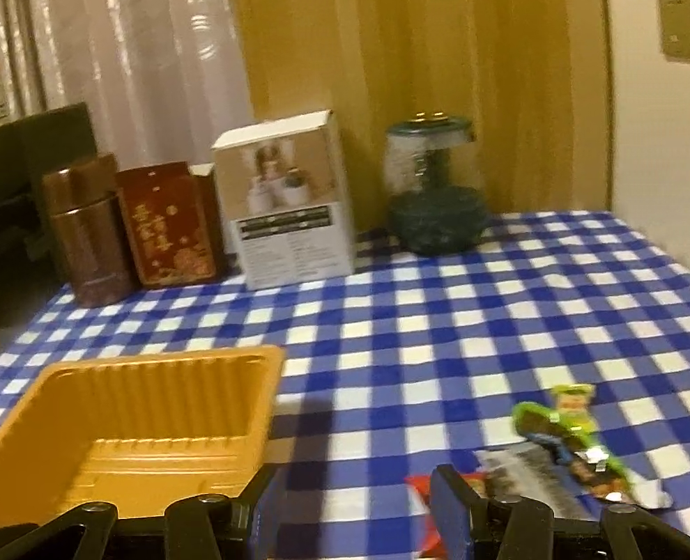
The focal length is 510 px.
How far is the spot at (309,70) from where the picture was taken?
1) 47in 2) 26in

2

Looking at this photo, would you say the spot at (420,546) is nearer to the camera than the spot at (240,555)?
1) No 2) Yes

1

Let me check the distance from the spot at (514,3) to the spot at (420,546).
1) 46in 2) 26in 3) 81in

2

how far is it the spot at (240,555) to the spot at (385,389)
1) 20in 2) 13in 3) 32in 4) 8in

2

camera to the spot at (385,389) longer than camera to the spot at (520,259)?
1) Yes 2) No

2

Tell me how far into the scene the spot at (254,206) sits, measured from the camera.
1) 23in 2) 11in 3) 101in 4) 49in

1

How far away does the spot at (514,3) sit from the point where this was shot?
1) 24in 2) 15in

1

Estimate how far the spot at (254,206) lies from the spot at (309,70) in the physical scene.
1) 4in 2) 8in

2

